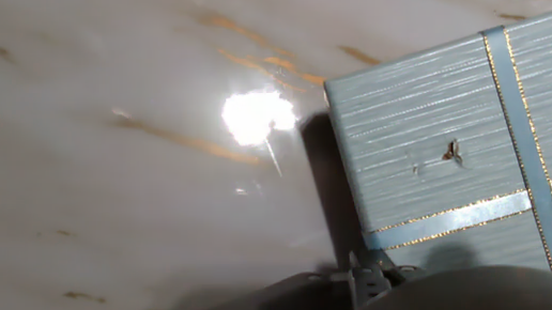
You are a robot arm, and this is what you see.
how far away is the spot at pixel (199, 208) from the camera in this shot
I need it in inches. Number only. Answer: 10.9
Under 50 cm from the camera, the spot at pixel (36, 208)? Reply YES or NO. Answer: YES
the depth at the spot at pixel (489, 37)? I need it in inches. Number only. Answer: 8.1
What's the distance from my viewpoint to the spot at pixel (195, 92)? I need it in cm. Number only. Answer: 28.2
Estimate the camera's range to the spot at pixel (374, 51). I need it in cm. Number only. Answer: 29.3
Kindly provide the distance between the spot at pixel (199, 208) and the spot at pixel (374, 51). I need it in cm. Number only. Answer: 14.1
